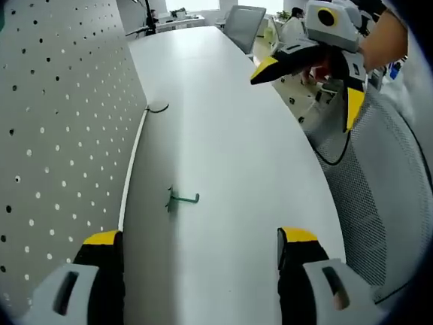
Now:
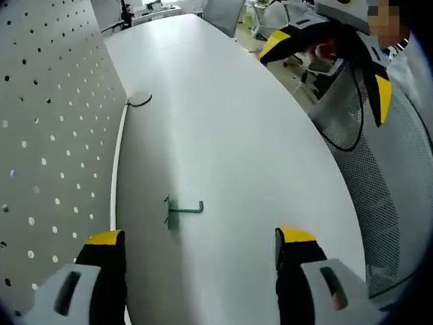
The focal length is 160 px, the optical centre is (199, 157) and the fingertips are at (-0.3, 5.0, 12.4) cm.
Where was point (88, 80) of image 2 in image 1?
[110, 82]
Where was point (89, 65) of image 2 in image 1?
[112, 67]
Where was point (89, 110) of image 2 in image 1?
[108, 110]
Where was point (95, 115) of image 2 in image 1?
[112, 115]
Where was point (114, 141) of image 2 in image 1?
[131, 143]
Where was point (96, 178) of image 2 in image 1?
[111, 180]
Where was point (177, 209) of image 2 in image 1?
[177, 198]
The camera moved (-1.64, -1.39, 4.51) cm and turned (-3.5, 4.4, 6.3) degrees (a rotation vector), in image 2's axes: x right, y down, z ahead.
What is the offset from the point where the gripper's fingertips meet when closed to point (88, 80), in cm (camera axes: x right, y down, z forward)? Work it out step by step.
Same point in image 1: (110, 82)
Lens distortion: too large to triangulate
Estimated depth ≈ 16.1 cm
Right of the camera ≈ -15.3 cm
Down from the camera ≈ -10.7 cm
From the fingertips = (right, down, depth) - fingertips = (-15.3, -10.7, 16.1) - (-0.3, 5.0, 12.4) = (-15.0, -15.7, 3.7) cm
If I closed now, would that point be between the fingertips? no
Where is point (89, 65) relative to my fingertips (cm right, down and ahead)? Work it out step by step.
Same point in image 1: (112, 67)
Lens distortion: too large to triangulate
Estimated depth ≈ 15.8 cm
Right of the camera ≈ -15.7 cm
Down from the camera ≈ -13.0 cm
From the fingertips = (right, down, depth) - fingertips = (-15.7, -13.0, 15.8) - (-0.3, 5.0, 12.4) = (-15.4, -18.0, 3.4) cm
If I closed now, would that point be between the fingertips? no
